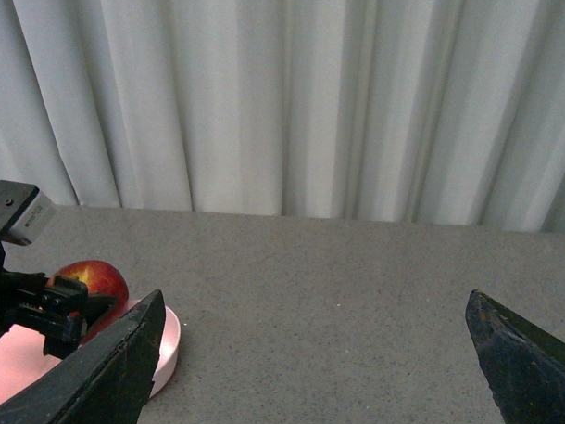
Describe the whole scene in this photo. A black gripper at the left edge holds a red apple over a pink bowl. The bowl rests on a plain grey surface, with a pale curtain hanging behind it. Dark, patterned parts are visible in the lower left and lower right.
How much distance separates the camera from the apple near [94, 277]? 35.5cm
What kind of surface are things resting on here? A plain grey, flat surface
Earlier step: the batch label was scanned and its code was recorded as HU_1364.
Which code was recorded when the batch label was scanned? The recorded batch code was HU_1364.
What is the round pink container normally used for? It is normally used for holding food or other small items.
